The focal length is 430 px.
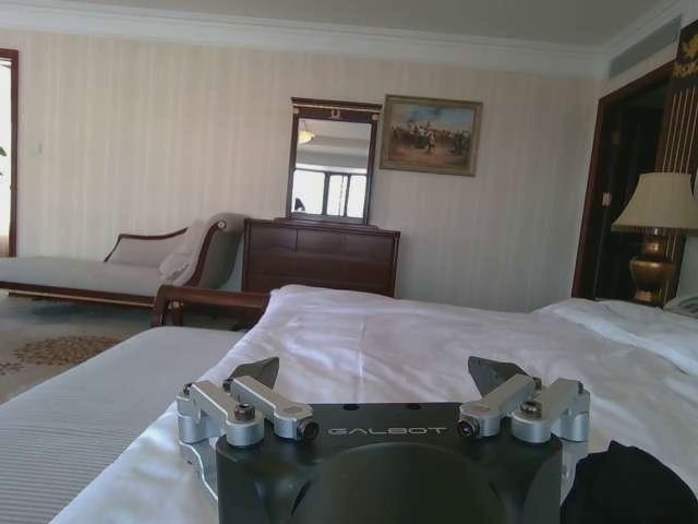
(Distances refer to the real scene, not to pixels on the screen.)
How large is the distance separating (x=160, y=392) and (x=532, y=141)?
346.7 centimetres

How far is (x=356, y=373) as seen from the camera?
2.633ft

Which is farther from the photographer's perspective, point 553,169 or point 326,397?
point 553,169

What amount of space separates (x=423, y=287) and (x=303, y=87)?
1950mm

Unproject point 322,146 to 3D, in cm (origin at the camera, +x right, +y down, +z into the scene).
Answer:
(-23.6, -100.0, 354.2)

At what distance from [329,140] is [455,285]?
1613mm

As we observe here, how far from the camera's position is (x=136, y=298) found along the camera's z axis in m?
3.053

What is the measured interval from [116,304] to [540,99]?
3.675 m

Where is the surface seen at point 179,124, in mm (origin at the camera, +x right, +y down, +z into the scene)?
(-1440, -1202, 3590)

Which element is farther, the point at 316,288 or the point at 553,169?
the point at 553,169

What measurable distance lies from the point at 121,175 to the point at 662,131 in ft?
13.202

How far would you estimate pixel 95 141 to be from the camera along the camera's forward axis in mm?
3613

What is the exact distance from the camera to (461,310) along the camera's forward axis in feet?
5.171

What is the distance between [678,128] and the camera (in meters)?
2.538

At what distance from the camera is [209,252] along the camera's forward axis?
2.979m

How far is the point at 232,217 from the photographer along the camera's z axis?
3.022 metres

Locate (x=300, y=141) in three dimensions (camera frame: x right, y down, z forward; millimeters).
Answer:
(-416, -1044, 3537)

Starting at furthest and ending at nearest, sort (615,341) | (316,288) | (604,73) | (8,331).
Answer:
(604,73) > (8,331) > (316,288) > (615,341)

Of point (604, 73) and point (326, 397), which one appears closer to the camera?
point (326, 397)

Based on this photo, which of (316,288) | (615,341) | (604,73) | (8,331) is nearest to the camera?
(615,341)

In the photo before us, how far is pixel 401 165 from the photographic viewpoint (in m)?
3.585

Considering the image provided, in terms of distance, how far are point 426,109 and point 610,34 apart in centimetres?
144.5

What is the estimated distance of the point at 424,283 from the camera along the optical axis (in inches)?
145.31
